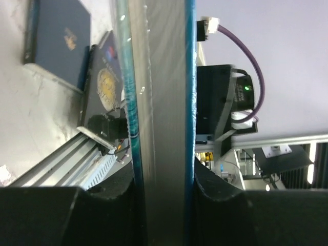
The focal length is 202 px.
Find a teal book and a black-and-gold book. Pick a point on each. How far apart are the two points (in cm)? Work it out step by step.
Teal book: pixel (161, 102), depth ≈ 7.3 cm
Black-and-gold book: pixel (105, 84), depth ≈ 49.2 cm
Gap across the image ≈ 17.3 cm
Depth gap = 49.2 − 7.3 = 41.9 cm
Straight-line distance = √(gap across the image² + depth gap²) = √(17.3² + 41.9²) = 45.3 cm
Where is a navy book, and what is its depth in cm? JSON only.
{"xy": [57, 38], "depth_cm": 36.7}
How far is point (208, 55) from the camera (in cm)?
75.4
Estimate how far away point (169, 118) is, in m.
0.075
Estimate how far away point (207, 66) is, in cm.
23.9
